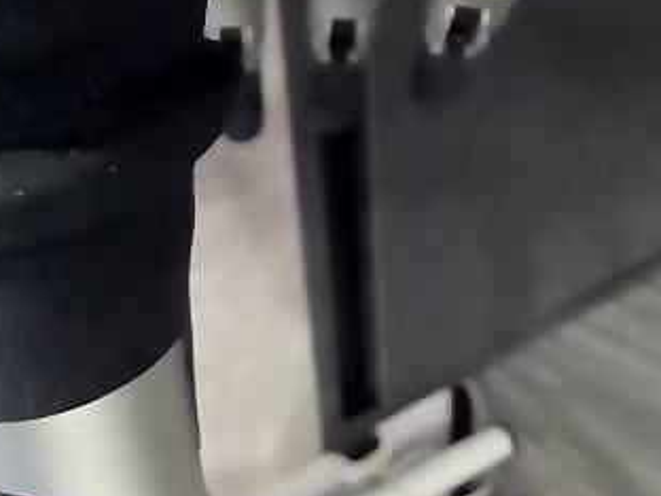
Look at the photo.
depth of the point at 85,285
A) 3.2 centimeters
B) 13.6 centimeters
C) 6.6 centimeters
C
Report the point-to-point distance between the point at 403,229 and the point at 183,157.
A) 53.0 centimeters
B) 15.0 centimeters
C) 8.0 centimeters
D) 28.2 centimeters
D
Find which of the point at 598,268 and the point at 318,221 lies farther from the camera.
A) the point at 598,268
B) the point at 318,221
A
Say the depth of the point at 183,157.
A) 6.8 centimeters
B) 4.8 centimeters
A
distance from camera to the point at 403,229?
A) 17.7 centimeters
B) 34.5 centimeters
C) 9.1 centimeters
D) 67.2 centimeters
B
